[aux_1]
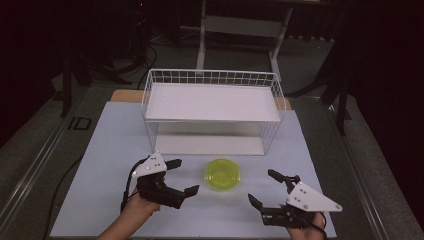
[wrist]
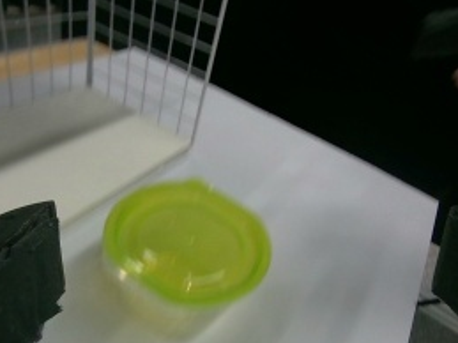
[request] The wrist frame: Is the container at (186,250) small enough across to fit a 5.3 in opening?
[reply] Yes
